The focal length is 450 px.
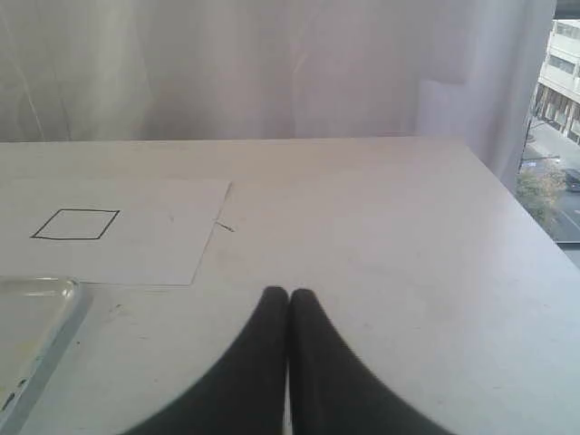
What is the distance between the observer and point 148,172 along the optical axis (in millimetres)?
651

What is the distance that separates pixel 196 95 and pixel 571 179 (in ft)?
6.192

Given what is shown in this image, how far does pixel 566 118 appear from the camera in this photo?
204.8 centimetres

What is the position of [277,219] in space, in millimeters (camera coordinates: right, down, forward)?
(-13, 25, 522)

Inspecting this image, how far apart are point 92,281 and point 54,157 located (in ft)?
1.187

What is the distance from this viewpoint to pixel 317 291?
1.341ft

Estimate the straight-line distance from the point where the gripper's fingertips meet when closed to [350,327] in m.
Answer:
0.263

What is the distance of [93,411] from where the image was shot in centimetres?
30.8

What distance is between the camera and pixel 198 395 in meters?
0.065

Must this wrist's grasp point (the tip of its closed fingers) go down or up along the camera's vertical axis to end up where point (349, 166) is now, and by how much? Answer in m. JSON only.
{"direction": "up", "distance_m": 0.078}

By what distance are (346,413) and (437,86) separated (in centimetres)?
77.3

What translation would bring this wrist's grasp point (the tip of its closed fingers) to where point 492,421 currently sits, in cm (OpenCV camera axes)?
(13.2, 11.2, 17.0)

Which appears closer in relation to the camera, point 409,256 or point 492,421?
point 492,421

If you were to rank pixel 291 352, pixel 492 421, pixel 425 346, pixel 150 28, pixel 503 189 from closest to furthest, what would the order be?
pixel 291 352 → pixel 492 421 → pixel 425 346 → pixel 503 189 → pixel 150 28

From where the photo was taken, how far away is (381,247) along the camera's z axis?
464 mm

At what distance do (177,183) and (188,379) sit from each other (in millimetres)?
567

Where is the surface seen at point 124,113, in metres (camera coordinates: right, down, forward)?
(-0.296, -0.153, 0.809)

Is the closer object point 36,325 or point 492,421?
point 492,421

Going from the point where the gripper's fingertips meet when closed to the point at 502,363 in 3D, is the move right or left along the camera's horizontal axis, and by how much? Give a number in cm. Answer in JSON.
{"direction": "right", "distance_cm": 15.7}

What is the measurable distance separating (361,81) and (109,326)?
559 millimetres

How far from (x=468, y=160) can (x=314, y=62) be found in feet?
0.964

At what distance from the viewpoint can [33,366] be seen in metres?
0.338

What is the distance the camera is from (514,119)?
2.563 ft

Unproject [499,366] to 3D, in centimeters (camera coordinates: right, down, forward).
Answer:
(15.3, 12.2, 32.8)

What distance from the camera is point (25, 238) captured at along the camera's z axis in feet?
1.661

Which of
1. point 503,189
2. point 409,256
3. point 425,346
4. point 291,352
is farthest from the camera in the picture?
point 503,189

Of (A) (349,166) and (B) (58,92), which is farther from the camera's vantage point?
(B) (58,92)
